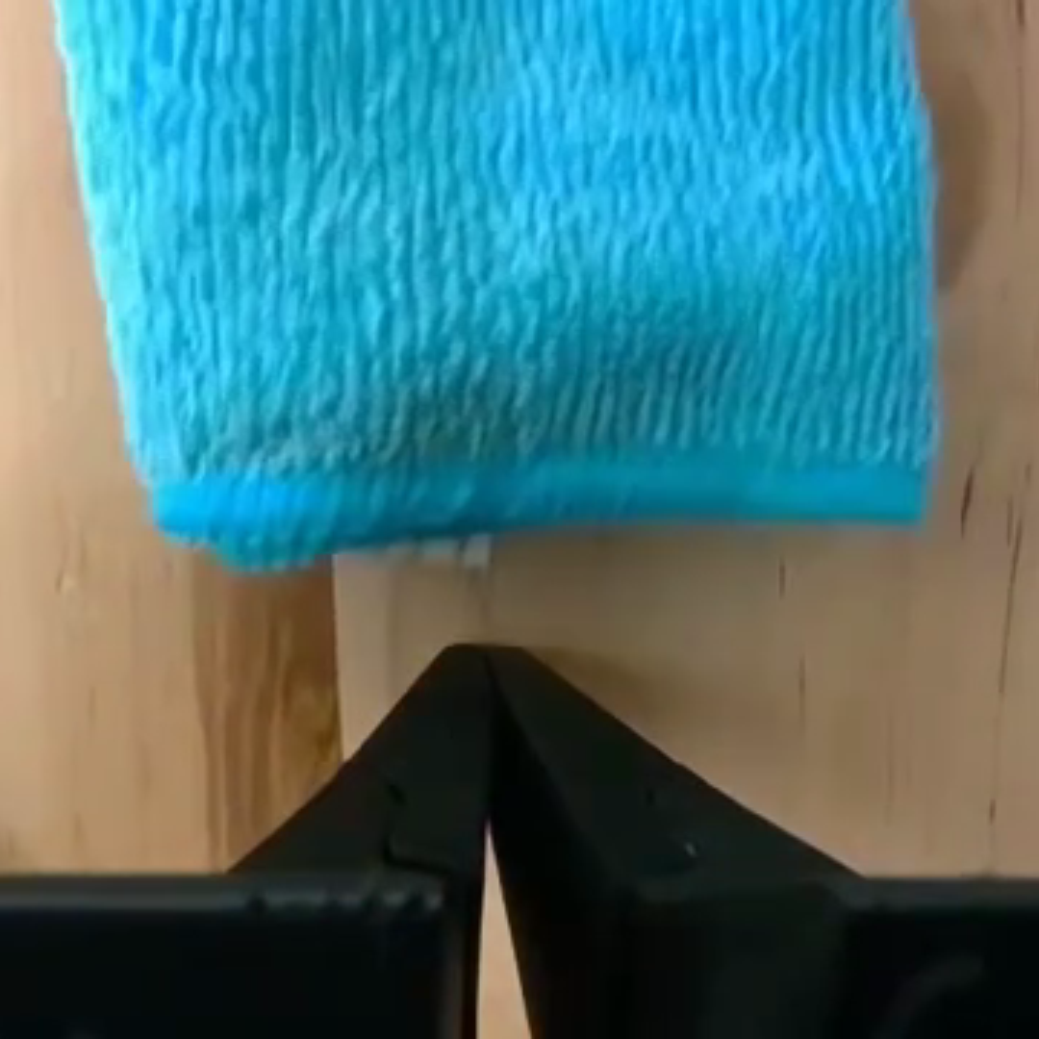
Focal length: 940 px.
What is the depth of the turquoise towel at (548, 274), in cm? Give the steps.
Actual size ≈ 7.3 cm
Edge pixels: (102, 285), (931, 265)
Apparent size = √((931 - 102)² + (285 - 265)²) = 829 px
Depth = focal length · actual size / apparent size = 940 · 7.3 / 829 = 8.3 cm
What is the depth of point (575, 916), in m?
0.069
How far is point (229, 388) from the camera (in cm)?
8.1
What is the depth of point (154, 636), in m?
0.097
